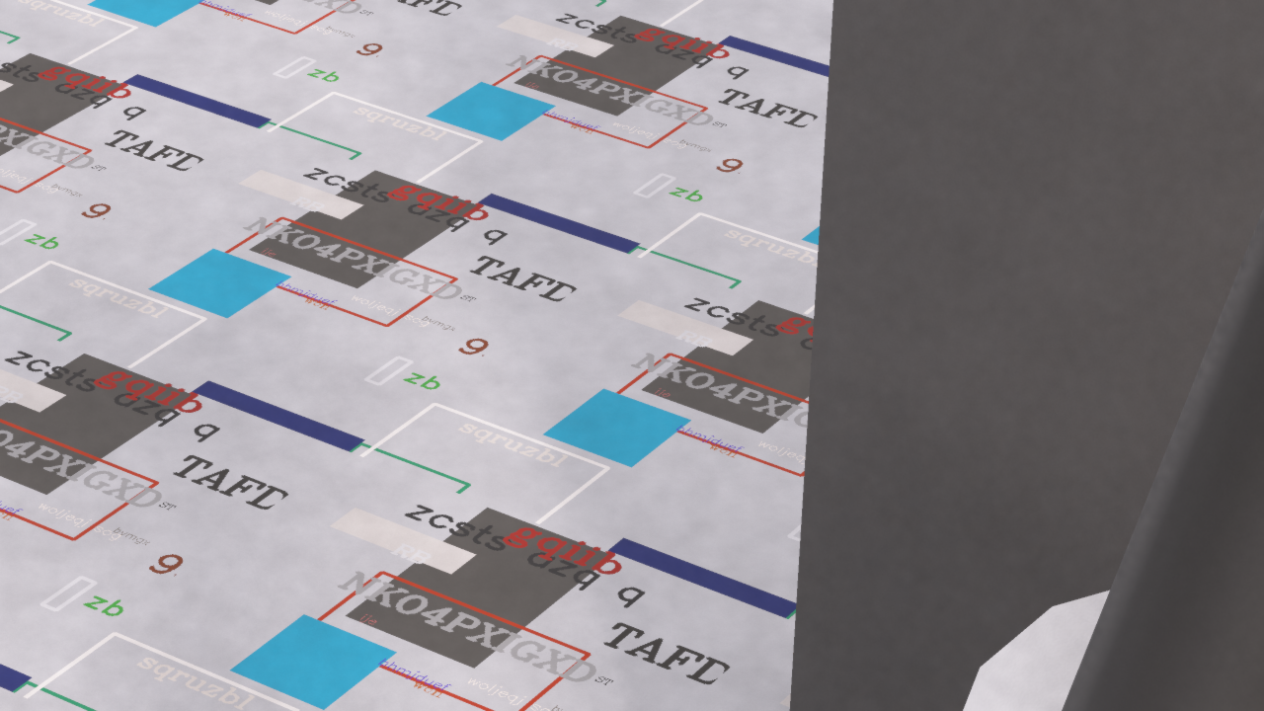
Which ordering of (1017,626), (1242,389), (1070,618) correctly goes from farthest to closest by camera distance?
(1017,626) > (1070,618) > (1242,389)

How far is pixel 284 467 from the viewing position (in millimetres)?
2663

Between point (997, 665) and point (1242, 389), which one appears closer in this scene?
point (1242, 389)

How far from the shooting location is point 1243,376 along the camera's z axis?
0.70 m

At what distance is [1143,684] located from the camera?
0.73 m

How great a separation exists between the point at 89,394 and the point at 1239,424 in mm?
2096

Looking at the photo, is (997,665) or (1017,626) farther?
(1017,626)

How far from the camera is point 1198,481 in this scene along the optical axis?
0.71 m

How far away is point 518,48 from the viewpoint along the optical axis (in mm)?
3239

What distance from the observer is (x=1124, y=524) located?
177.8 cm

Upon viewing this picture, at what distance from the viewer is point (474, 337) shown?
9.266ft

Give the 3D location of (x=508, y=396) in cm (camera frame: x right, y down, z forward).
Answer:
(-8.7, 2.9, 275.4)

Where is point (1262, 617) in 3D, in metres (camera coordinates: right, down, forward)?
(0.114, 0.047, 0.705)

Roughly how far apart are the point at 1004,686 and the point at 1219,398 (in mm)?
118

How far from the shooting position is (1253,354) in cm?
69.7

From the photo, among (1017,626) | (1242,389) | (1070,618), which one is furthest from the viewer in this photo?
(1017,626)

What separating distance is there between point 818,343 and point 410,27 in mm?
1486

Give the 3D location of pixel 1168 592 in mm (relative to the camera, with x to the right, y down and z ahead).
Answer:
(99, 44, 721)

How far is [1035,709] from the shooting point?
78.3 cm

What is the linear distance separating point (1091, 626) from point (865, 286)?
1009 mm

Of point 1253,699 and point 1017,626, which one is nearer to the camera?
point 1253,699

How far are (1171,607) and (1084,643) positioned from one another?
0.07m

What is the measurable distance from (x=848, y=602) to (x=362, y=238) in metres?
1.12
